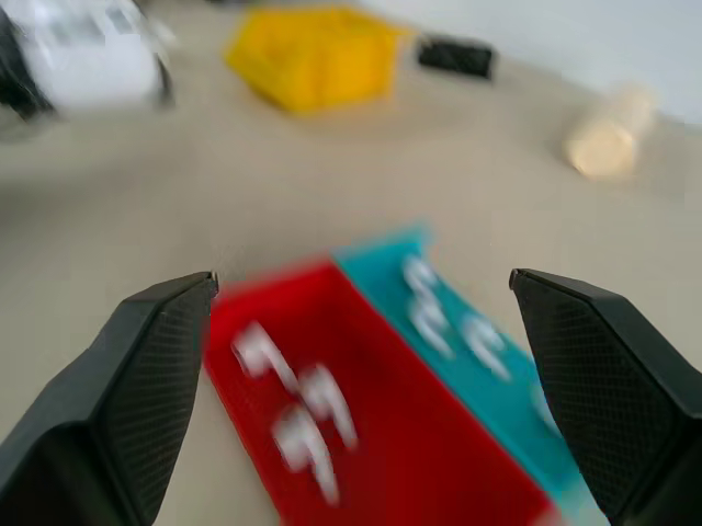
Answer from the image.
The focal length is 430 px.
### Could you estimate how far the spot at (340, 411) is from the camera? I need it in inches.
Close to 7.5 in.

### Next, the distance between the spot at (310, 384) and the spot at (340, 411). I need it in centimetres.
1.9 cm or so.

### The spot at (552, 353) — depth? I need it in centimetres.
The camera is 8.5 cm from the spot at (552, 353).

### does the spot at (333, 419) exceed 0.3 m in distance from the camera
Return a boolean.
false

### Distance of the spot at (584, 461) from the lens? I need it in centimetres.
7.4 cm from the camera.

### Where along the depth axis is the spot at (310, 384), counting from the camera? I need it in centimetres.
Close to 20.0 cm.

